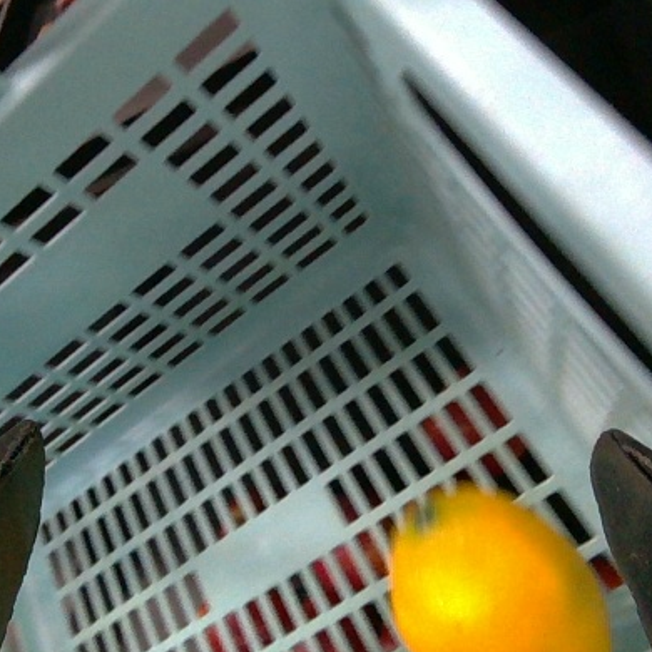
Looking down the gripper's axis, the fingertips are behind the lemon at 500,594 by 7.1 centimeters.
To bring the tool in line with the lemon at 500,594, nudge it right.
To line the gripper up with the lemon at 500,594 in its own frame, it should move 7.4 centimeters right and 13.1 centimeters down.
